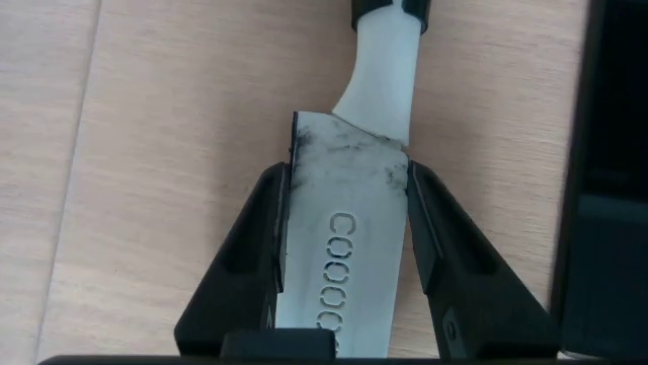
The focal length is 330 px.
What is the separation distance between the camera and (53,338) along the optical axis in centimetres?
14.4

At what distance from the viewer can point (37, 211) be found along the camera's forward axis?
0.148 meters

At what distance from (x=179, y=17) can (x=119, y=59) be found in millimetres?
34

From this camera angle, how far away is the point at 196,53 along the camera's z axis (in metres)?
0.152

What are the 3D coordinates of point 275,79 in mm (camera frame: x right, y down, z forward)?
(-21, -47, 151)

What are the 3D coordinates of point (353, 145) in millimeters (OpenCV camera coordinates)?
(13, -16, 137)

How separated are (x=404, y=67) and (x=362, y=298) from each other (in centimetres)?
9.7

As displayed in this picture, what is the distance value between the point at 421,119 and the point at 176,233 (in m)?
0.120

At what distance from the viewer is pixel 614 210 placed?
143mm

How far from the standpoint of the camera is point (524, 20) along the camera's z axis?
0.492ft

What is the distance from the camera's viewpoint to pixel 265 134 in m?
0.149

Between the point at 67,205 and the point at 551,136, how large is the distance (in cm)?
21.9

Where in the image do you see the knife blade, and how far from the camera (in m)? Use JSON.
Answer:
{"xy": [348, 203], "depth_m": 0.137}

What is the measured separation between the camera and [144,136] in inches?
5.90

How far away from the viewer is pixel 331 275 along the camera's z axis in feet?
0.444
